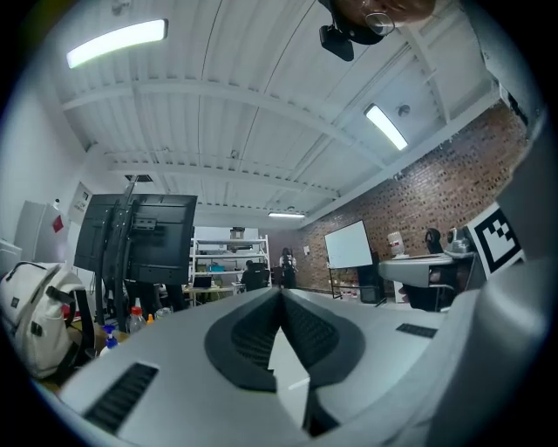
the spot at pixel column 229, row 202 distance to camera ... 3.797 m
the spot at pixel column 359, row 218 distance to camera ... 3.146 m
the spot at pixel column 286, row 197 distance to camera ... 3.937 m
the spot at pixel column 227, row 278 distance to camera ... 4.101 m
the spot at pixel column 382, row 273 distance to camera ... 0.148 m
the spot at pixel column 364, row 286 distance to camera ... 2.405 m
